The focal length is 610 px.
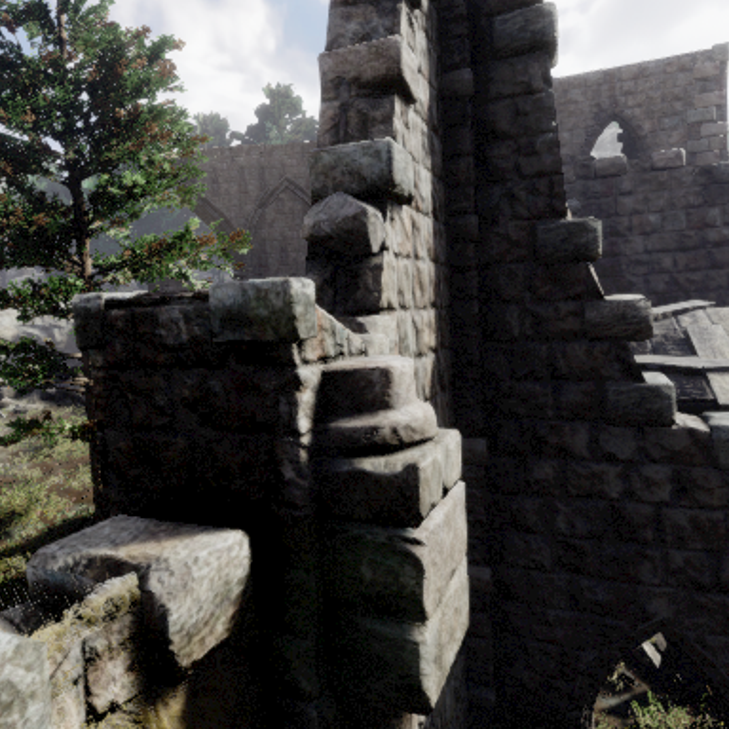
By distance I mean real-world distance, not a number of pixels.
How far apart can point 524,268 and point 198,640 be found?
6204mm

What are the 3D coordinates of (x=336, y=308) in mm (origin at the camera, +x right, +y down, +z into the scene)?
(-247, -455, 4943)

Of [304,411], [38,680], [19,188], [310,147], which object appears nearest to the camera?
[38,680]

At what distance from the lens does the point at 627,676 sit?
8.98m

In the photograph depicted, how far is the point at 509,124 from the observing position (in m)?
7.46

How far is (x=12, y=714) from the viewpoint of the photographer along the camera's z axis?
1547 mm

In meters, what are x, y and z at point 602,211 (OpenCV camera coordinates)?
(5.68, -3.72, 15.76)

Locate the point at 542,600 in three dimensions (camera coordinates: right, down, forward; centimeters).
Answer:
(217, 296, 788)

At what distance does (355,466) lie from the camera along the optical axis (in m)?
2.91

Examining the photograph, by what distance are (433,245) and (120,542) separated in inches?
196

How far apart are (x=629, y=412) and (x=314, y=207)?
444cm

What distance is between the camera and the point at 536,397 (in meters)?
7.64

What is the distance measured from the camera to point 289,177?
80.7 ft

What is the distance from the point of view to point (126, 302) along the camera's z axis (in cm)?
310

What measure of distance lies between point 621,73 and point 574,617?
59.8ft

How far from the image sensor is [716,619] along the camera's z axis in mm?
7242

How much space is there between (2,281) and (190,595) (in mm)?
86844

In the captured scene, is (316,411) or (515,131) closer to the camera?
(316,411)

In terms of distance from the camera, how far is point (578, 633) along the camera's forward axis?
7768 millimetres

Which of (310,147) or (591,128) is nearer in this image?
(591,128)

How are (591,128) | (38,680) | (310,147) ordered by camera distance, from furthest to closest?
(310,147)
(591,128)
(38,680)

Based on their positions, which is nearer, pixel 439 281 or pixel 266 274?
pixel 439 281

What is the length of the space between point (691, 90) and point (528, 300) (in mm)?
16358
